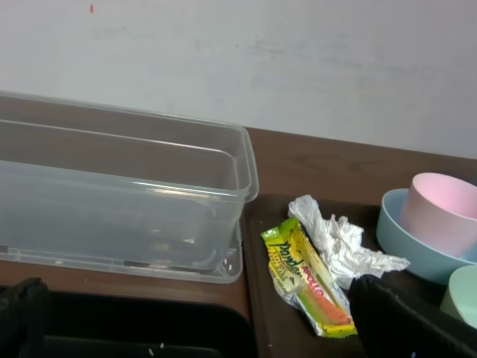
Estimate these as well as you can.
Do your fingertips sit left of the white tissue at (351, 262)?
yes
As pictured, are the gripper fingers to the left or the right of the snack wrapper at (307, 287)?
left
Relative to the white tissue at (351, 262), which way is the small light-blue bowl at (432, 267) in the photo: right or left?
right
